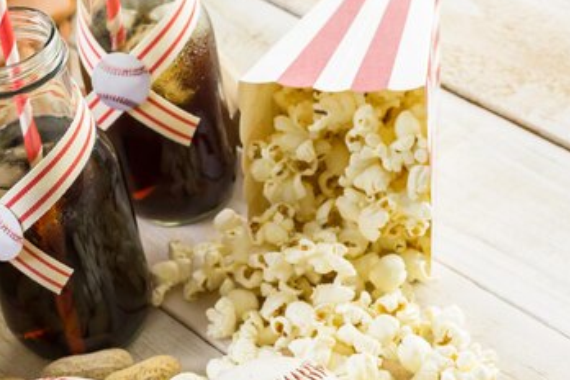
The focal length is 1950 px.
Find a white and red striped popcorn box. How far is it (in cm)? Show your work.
Pixel: (348, 56)
Endpoints: (239, 128), (436, 0)
Size in pixels = √((436 − 239)² + (128 − 0)²) = 235 px
Actual size ≈ 9.8 cm
Distance = focal length × actual size / size in pixels = 1950 × 9.8 / 235 = 81.3 cm
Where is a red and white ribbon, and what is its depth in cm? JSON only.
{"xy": [23, 208], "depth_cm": 74.3}
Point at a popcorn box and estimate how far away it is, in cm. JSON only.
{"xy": [348, 118], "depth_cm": 82.3}
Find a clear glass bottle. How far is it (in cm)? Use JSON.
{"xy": [76, 215], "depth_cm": 76.4}
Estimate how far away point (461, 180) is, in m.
0.877
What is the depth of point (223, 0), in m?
0.992
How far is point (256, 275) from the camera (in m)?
0.821
